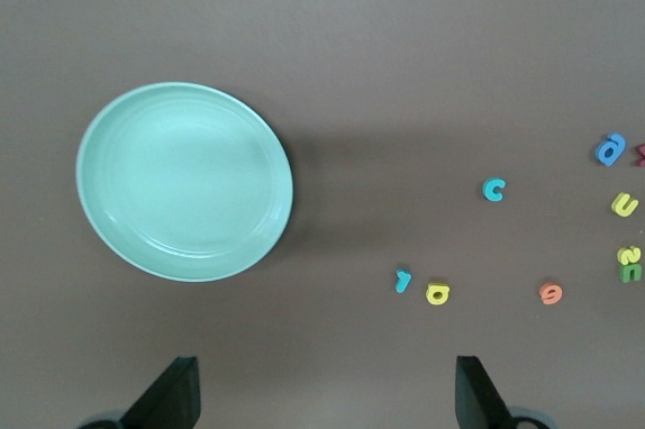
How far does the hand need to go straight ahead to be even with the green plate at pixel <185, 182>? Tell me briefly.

That'd be 27.4 cm.

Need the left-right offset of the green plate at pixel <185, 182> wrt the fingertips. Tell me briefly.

It's 16.0 cm left.

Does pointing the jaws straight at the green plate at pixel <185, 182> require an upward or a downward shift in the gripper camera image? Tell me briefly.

Direction: up.

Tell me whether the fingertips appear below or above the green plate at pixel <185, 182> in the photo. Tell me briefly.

The fingertips appear below the green plate at pixel <185, 182> in the photo.

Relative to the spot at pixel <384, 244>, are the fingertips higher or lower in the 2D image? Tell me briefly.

In the 2D image, the fingertips appear lower than the spot at pixel <384, 244>.

